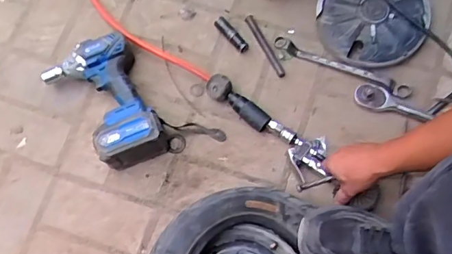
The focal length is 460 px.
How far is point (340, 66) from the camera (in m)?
0.816
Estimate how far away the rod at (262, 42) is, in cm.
85.7
